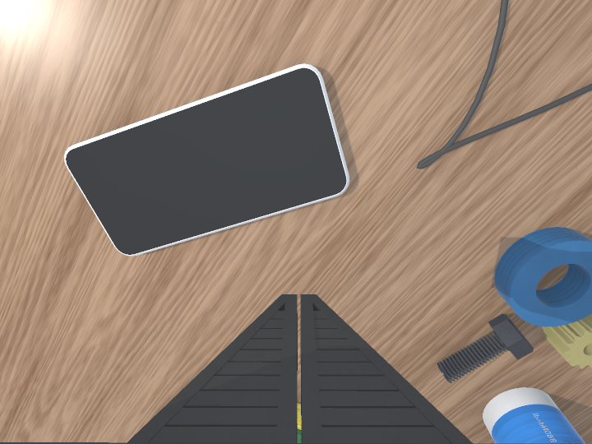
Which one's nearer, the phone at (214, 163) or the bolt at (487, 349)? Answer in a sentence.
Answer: The phone is nearer.
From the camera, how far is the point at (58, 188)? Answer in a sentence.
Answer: It's roughly 21.3 cm from the lens.
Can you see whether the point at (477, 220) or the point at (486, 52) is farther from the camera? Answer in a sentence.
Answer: The point at (477, 220) is more distant.
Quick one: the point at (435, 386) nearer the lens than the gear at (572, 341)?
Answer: no
